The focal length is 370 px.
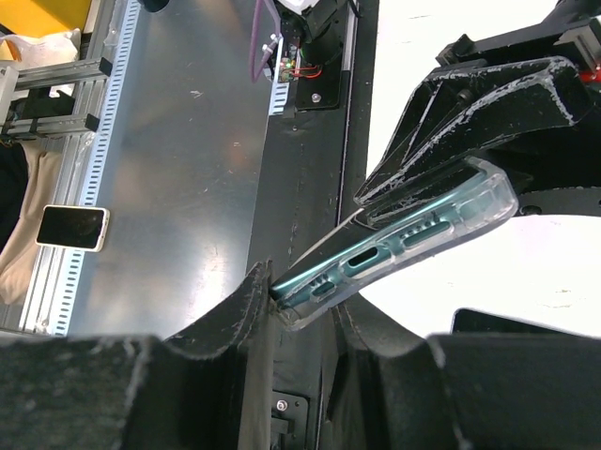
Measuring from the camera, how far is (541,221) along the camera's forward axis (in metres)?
0.416

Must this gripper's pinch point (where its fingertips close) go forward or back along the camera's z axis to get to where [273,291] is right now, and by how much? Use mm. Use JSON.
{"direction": "back", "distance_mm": 29}

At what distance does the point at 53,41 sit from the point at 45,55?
8.1 centimetres

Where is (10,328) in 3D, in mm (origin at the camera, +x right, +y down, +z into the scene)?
(-530, 184, 658)

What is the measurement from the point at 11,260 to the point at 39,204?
123 mm

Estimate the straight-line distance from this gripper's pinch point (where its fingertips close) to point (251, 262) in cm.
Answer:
38.6

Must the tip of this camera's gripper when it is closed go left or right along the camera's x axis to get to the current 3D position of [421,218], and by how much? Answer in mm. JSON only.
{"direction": "right", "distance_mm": 36}

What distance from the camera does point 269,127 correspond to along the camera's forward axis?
566mm

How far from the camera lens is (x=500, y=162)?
174mm

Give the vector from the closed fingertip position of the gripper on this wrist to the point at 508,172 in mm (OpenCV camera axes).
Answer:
(100, -44, 24)

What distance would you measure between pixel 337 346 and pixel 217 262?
466mm

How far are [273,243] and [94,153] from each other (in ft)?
1.379

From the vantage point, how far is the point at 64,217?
2.167 feet

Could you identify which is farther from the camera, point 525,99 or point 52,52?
point 52,52

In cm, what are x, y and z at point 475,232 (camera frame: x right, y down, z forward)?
(4.9, 0.1, 10.3)

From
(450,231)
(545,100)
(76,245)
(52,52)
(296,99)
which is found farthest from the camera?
(52,52)

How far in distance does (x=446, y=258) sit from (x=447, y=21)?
338 mm

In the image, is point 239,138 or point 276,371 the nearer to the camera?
point 276,371

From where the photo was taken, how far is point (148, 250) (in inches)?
23.31

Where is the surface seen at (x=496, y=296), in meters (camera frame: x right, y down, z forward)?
(0.220, 0.078, 0.412)

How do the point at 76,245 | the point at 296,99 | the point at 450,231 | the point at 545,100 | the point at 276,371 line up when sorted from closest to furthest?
the point at 450,231, the point at 545,100, the point at 276,371, the point at 296,99, the point at 76,245

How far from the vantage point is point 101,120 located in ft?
2.282

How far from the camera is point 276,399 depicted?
456mm

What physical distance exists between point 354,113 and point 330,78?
6.9cm

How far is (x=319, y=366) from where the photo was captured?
457mm

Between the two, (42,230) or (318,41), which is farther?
(42,230)

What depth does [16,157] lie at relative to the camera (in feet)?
2.578
